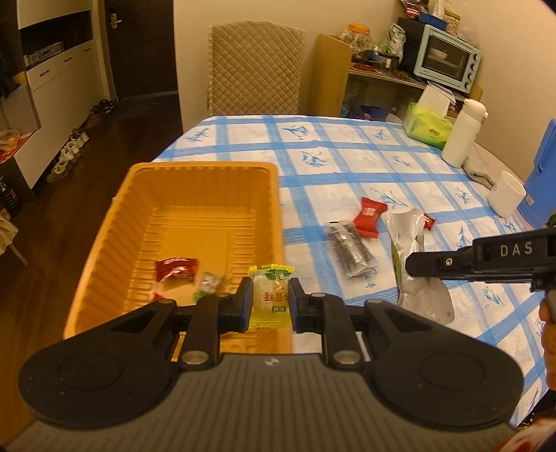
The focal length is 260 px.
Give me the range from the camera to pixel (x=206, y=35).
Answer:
About 40.5 inches
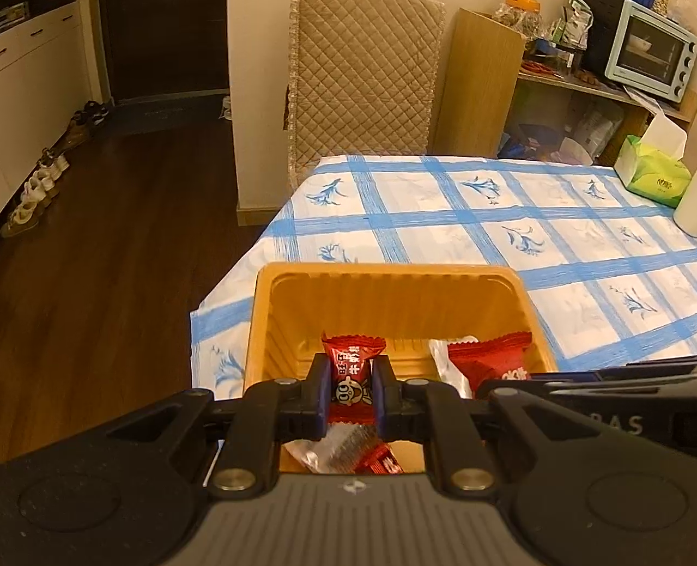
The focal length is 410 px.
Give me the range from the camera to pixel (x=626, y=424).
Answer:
About 3.9 inches
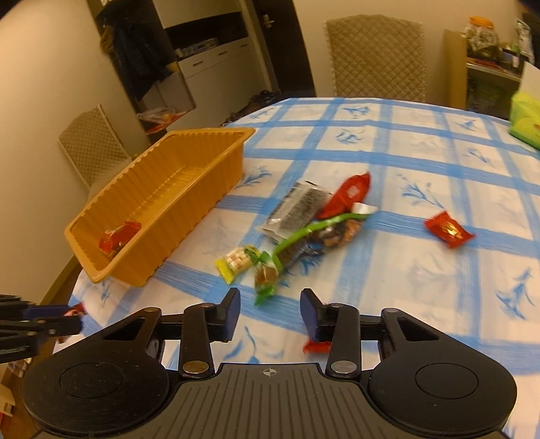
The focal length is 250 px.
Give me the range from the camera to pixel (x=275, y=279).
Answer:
About 8.5 inches
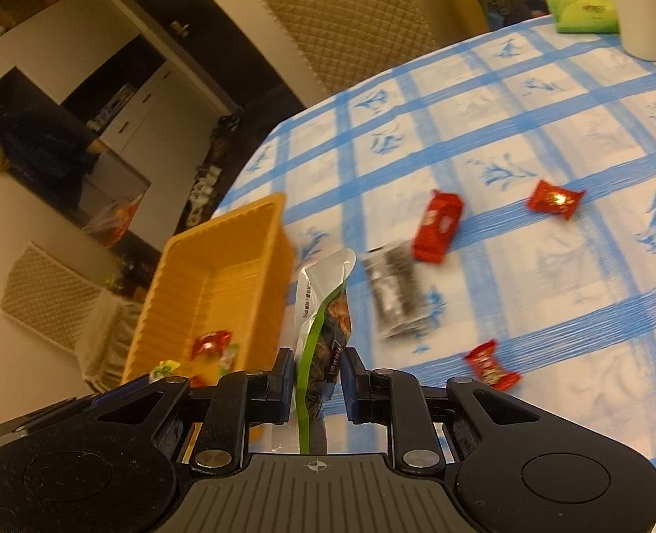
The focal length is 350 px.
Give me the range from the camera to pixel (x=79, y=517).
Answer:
About 1.3 inches
